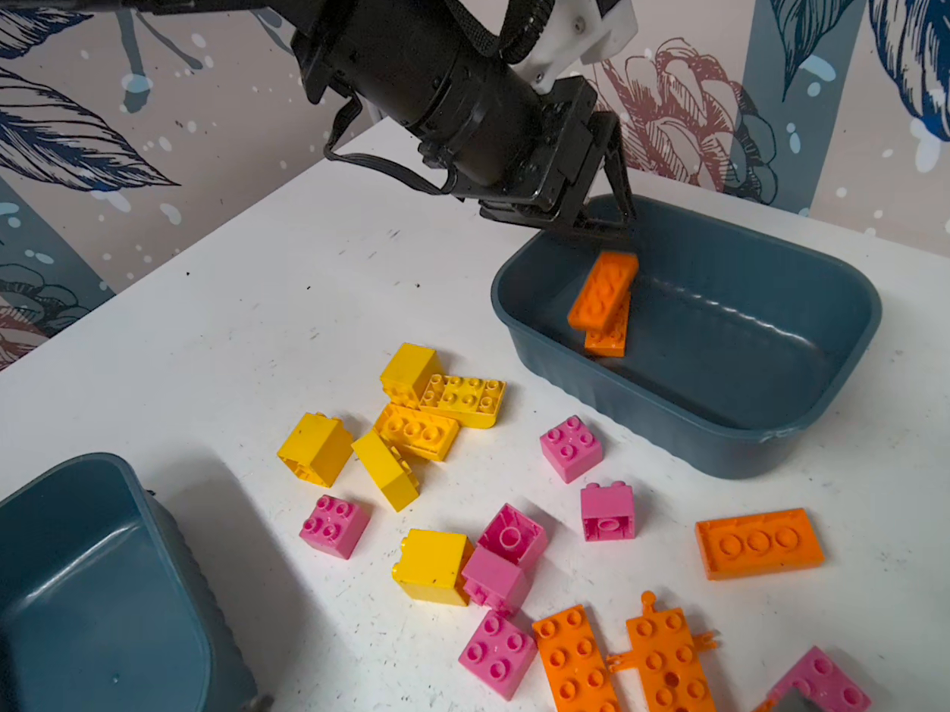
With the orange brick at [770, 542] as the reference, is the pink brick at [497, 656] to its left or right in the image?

left

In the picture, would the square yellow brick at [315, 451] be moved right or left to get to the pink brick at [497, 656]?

right

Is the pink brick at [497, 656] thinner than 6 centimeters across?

Yes

